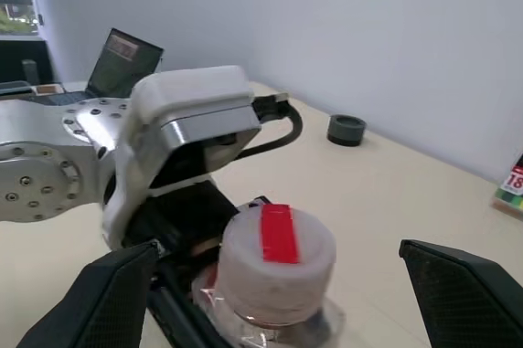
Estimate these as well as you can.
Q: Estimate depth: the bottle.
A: ~0.118 m.
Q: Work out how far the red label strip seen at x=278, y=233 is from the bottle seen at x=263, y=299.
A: ~0.023 m.
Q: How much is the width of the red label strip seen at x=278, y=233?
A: ~0.011 m.
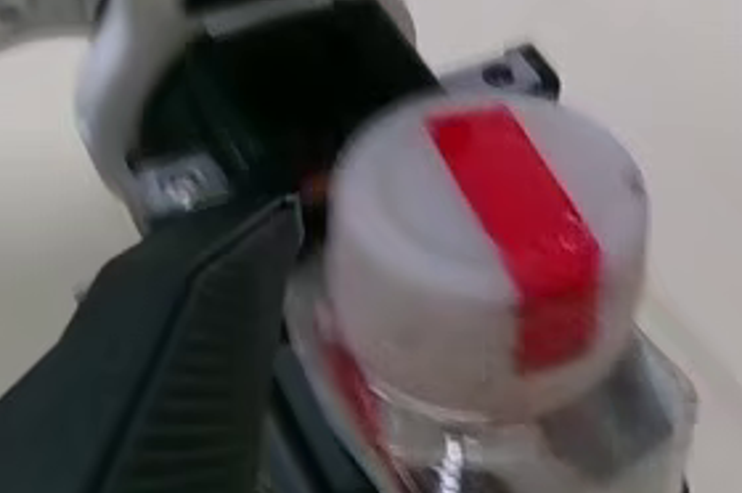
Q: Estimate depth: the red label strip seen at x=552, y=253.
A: ~0.119 m.
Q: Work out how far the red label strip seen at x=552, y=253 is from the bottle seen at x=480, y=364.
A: ~0.016 m.
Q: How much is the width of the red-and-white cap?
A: ~0.037 m.
